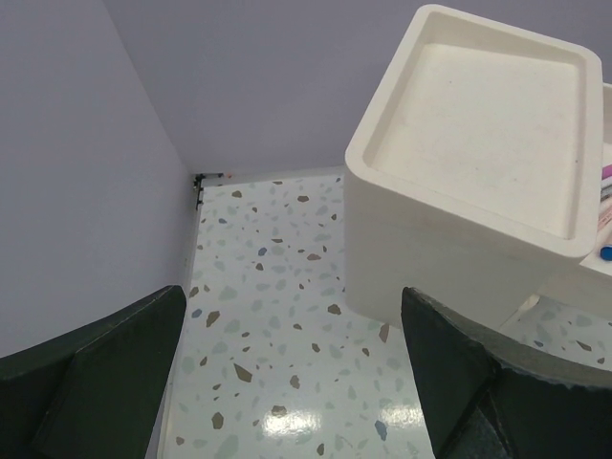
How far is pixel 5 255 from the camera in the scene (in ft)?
0.953

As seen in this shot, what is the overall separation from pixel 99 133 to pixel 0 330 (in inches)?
9.30

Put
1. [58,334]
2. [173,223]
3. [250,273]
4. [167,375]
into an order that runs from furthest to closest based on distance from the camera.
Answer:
[173,223], [250,273], [58,334], [167,375]

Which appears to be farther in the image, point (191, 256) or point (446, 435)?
point (191, 256)

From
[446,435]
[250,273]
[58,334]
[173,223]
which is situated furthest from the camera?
[173,223]

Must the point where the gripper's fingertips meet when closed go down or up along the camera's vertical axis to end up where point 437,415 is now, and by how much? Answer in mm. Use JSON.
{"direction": "down", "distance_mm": 28}

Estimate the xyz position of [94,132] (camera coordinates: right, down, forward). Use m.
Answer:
(-0.244, -0.112, 0.414)

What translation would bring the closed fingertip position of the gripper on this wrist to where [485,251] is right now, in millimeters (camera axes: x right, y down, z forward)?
(145, -10, 145)

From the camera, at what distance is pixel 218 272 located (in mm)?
566

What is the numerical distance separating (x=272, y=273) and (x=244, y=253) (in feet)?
0.189

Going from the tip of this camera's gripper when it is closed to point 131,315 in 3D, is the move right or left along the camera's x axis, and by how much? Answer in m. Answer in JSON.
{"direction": "left", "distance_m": 0.044}

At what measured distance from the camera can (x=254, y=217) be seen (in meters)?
0.617

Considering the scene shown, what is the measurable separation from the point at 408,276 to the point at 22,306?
344 mm

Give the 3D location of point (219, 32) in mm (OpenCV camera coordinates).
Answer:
(-119, -258, 476)

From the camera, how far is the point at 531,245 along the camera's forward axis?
266mm

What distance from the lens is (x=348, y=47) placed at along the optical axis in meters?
0.502

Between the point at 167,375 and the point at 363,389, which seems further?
the point at 363,389

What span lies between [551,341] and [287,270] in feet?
1.191

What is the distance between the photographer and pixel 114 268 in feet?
1.438

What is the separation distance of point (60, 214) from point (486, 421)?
0.396m

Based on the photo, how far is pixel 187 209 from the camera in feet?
2.151

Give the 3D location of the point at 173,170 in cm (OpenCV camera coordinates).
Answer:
(-23.5, -10.5, 62.9)

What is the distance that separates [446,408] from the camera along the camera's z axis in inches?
3.97

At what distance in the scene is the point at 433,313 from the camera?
111 millimetres

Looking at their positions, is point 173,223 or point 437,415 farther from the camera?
point 173,223

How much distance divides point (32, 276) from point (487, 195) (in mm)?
391

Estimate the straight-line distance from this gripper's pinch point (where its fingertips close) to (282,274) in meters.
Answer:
0.410
